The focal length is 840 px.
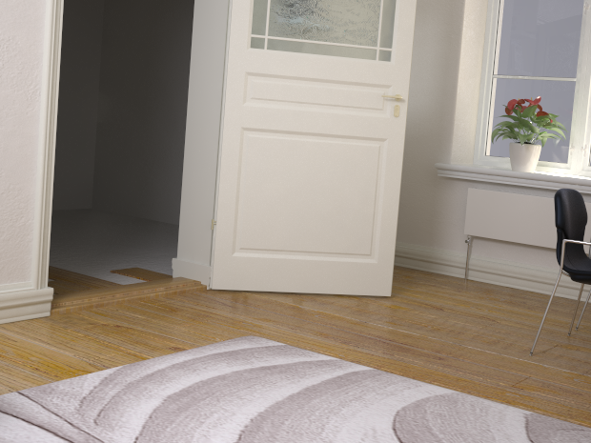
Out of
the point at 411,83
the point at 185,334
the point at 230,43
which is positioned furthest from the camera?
the point at 411,83

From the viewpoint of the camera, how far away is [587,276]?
3909 mm

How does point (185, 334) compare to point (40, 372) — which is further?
point (185, 334)

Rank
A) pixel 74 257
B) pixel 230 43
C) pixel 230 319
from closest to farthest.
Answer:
pixel 230 319 < pixel 230 43 < pixel 74 257

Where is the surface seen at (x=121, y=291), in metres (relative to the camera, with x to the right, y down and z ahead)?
(-0.93, 0.38, 4.63)

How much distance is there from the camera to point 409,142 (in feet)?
20.5

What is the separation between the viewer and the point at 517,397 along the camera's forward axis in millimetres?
3377

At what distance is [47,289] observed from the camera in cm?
413

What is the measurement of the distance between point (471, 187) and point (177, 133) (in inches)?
118

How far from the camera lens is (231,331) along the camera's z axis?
162 inches

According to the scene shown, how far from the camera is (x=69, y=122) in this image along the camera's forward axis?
26.8ft

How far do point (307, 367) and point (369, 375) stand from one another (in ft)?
0.87

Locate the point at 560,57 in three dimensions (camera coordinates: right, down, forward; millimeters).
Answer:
(1893, -1174, 5894)

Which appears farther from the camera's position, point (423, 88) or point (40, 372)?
point (423, 88)

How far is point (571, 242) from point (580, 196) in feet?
1.39

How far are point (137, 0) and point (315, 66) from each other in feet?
12.1

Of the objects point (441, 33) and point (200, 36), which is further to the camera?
point (441, 33)

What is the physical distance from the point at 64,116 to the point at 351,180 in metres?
4.07

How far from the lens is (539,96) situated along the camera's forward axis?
219 inches

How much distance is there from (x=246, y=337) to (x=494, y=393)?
1.19 metres

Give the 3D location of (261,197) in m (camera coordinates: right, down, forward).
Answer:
(-0.20, -0.14, 4.95)

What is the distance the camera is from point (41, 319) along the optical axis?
13.5 ft

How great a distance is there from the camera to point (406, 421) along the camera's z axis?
2998 mm
